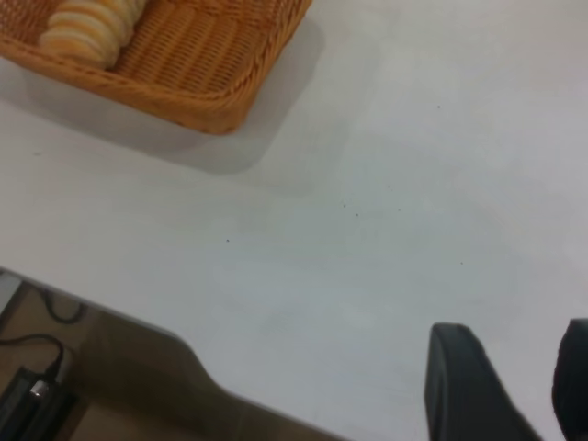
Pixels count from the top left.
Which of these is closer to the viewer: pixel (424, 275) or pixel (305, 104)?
pixel (424, 275)
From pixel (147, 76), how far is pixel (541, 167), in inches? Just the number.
14.0
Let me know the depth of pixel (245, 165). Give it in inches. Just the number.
19.1
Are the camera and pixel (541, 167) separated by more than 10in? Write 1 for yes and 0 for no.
1
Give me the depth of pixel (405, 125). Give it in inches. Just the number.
19.9
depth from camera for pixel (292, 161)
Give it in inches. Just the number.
19.2
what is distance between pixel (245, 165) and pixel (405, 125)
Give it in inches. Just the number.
5.9
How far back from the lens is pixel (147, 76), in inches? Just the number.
20.0
